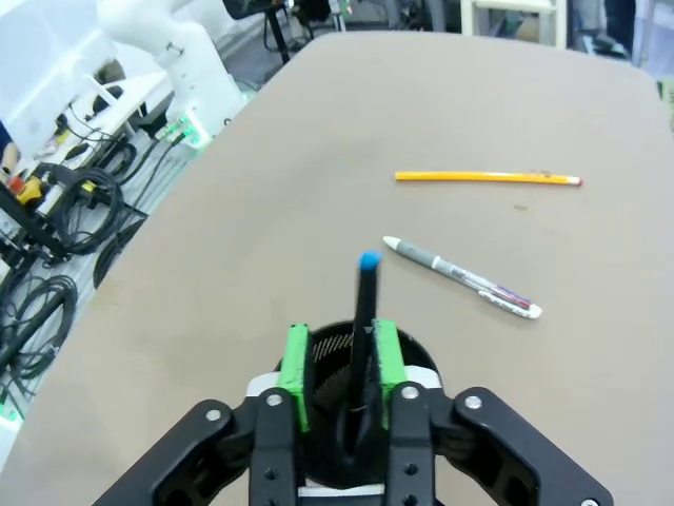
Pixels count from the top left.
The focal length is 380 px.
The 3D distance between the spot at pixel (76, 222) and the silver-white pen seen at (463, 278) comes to 80.5 centimeters.
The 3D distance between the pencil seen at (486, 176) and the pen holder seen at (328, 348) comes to 25.3 centimeters.
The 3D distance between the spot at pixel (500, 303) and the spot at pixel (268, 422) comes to 22.4 centimeters.
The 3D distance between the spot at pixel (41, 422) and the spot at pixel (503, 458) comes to 44.3 centimeters.
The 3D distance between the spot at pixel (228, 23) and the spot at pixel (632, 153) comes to 342.4 centimeters.
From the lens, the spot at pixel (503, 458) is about 7.6 centimeters away.
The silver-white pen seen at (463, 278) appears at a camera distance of 28.4 centimeters.
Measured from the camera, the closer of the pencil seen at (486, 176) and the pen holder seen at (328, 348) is the pen holder.
